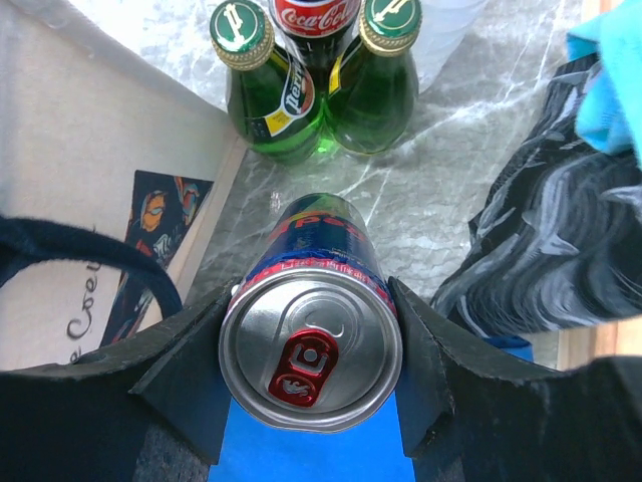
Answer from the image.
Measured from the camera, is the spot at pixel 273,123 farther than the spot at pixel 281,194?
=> no
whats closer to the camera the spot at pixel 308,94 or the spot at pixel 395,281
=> The spot at pixel 395,281, I think.
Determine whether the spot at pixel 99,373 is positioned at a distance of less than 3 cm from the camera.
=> no
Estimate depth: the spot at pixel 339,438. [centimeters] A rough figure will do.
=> Looks like 33 cm.
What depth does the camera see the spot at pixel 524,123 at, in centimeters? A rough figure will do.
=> About 36 cm.
